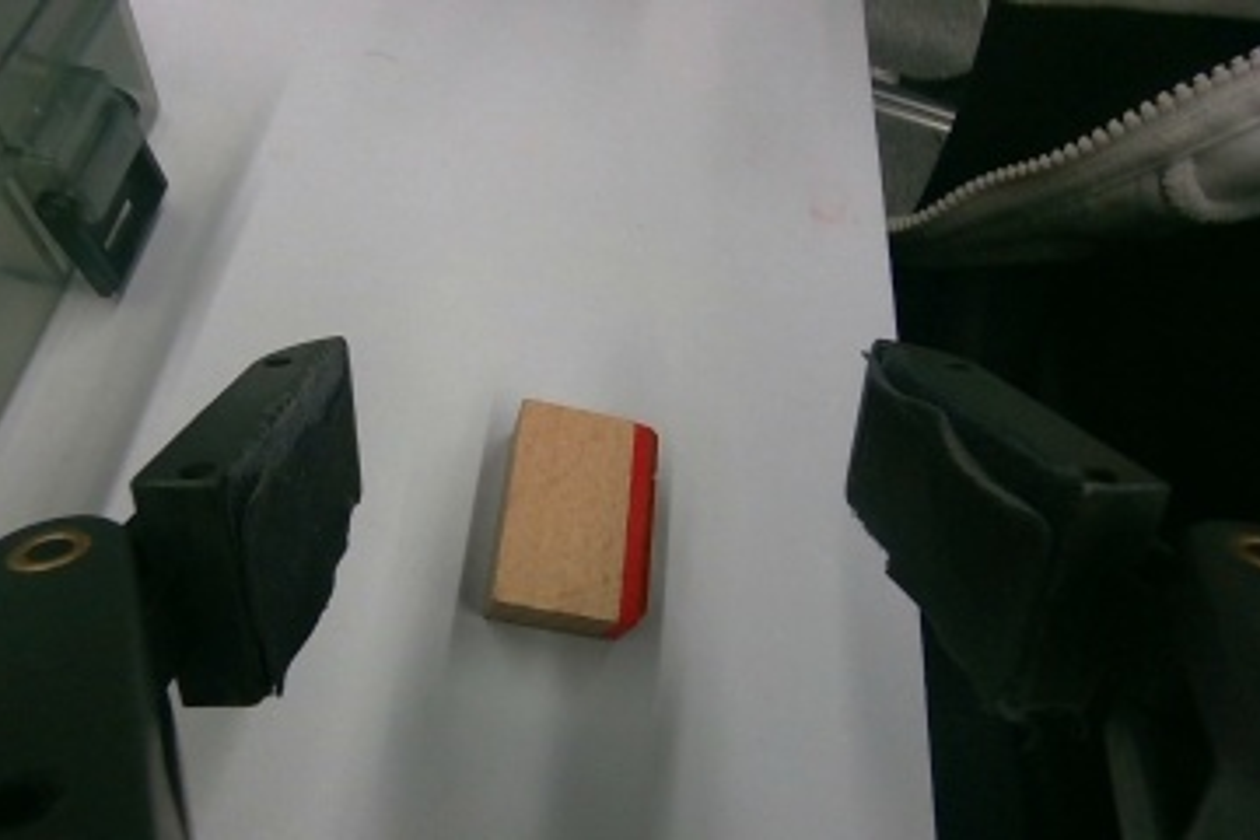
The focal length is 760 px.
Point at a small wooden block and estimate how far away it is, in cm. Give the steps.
Position in the image: (565, 516)
Endpoints: (502, 507), (654, 533)
Size in pixels = sqrt((654 - 502)^2 + (533 - 507)^2) = 154 px
Actual size ≈ 2.5 cm
Distance = focal length * actual size / size in pixels = 760 * 2.5 / 154 = 12.3 cm
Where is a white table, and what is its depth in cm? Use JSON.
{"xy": [547, 173], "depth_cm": 17.7}
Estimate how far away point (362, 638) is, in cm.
12.5
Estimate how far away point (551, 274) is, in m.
0.16
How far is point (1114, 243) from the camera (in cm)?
22.1
